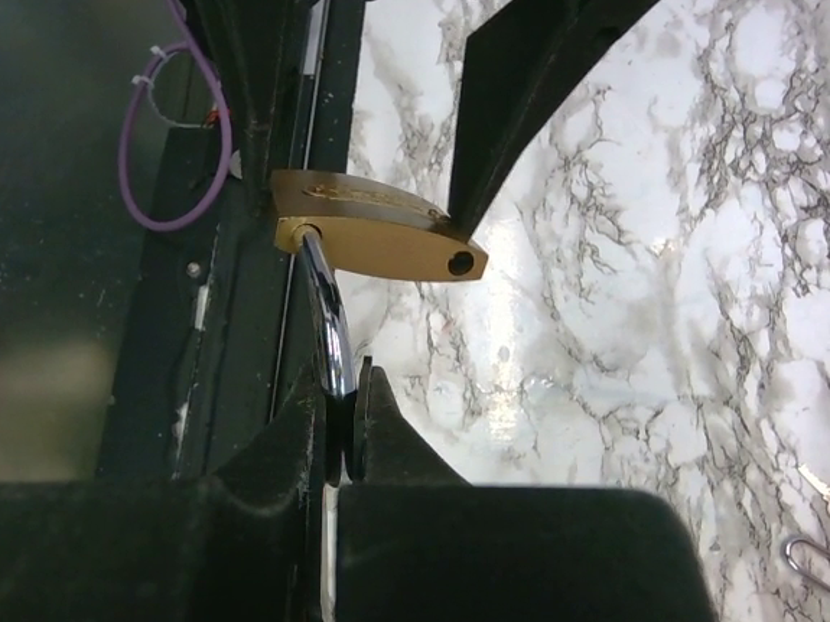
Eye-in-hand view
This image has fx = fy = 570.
Whats the length of the brass padlock at [383, 231]
Tell me briefly.
6 centimetres, roughly.

At what distance from the camera does the brass padlock at [383, 231] appear? Answer in a sentence.
I'd estimate 16 centimetres.

